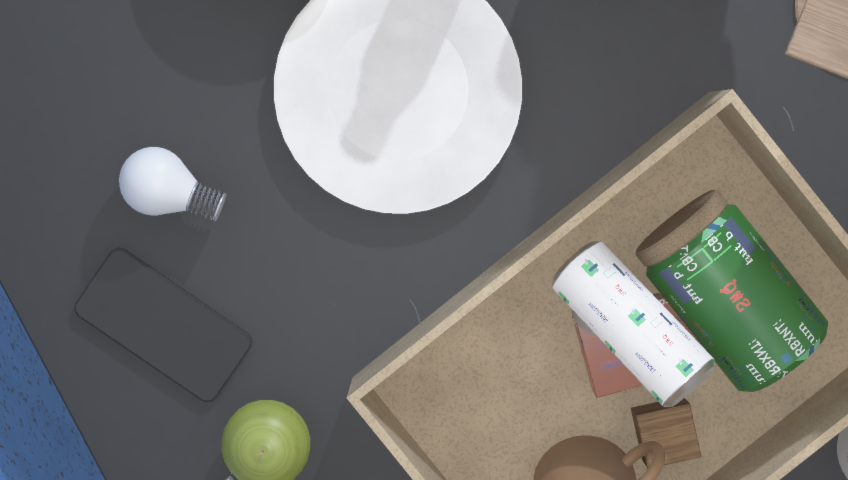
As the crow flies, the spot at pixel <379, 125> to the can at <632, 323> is 28 cm.
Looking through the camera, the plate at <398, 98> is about 153 cm away.
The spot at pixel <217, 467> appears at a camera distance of 156 cm.
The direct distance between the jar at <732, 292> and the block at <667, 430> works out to 15 cm.
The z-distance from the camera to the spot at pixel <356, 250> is 154 cm.
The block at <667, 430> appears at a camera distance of 151 cm.
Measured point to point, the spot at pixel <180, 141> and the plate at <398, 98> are 18 cm apart.
